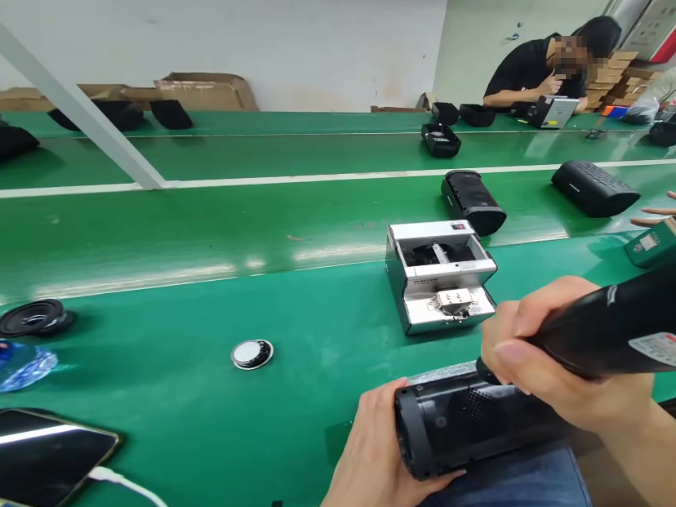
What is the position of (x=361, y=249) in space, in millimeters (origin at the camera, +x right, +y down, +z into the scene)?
(51, -12, 535)

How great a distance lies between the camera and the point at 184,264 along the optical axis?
22.91 inches

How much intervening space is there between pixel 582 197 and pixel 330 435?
854 millimetres

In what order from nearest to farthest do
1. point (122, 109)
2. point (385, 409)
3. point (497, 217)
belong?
point (385, 409)
point (497, 217)
point (122, 109)

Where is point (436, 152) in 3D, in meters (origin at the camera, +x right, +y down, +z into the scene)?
(0.338, -0.465, 0.837)

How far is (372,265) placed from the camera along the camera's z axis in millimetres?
493

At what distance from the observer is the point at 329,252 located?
54.0 cm

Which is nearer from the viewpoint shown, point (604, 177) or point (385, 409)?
point (385, 409)

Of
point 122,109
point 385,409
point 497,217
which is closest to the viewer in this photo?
point 385,409

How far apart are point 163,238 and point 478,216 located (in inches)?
26.21

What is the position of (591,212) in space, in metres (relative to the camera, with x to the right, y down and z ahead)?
(0.671, -0.149, 0.545)

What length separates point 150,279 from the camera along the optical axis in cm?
55.7

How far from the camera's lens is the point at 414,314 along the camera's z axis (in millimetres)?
335

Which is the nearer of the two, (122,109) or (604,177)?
(604,177)

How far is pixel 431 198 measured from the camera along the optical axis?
0.683m

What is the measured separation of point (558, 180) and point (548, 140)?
74.4cm

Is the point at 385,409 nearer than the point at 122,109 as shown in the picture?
Yes

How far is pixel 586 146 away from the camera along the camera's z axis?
1287 millimetres

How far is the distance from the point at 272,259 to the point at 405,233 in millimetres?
292

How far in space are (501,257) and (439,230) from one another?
237mm

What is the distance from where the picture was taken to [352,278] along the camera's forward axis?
480 millimetres

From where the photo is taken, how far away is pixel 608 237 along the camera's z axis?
48.2 cm

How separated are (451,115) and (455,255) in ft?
4.086
